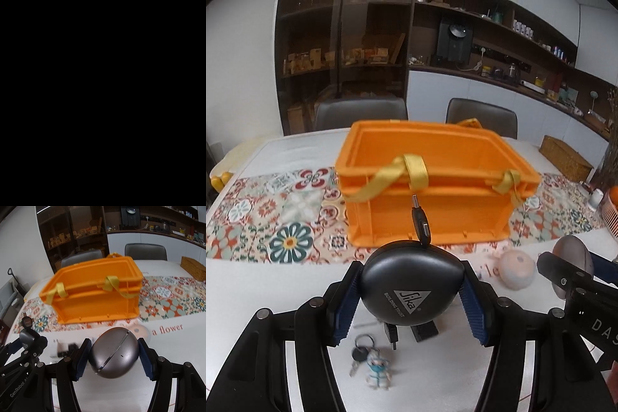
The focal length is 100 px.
1. Give me the range from the camera to the black clip seen at (68, 347). I need it in cm.
25.1
2. I'd like the distance from the camera to the silver egg-shaped case seen at (114, 353). I need it in cm.
8.7
3. What depth does the camera see the point at (136, 291) at (cm)?
22.6
4. What's the distance to the crate seen at (95, 294) from the camera position (cm)?
24.9
5. What's the straight distance from the point at (191, 308) over to the silver egg-shaped case seen at (114, 353) (cm)?
39.5
6. The point at (166, 249) farther than the point at (123, 383) by (cm)?
73.8
7. distance camera the point at (191, 308)
I need it in cm.
27.6
